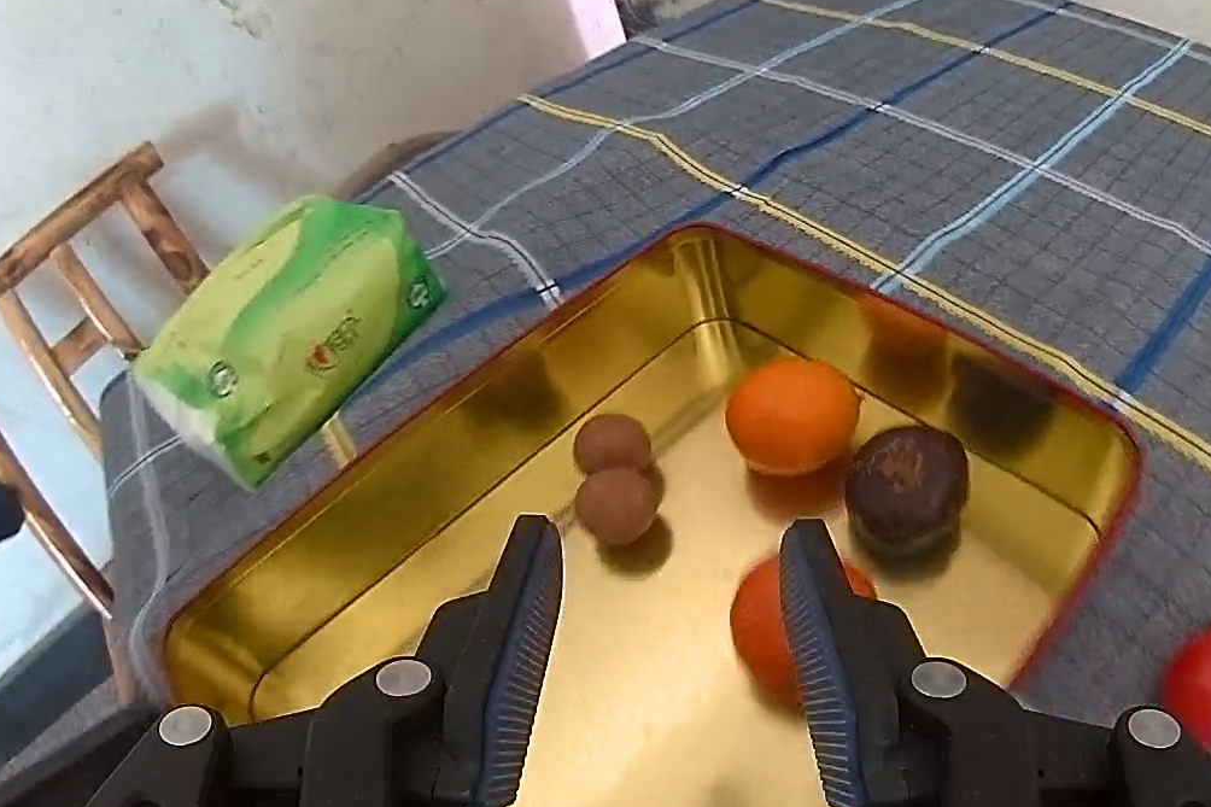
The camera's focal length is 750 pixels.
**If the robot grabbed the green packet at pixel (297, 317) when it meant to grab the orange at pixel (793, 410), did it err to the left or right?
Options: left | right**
left

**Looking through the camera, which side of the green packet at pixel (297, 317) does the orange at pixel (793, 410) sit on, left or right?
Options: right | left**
right

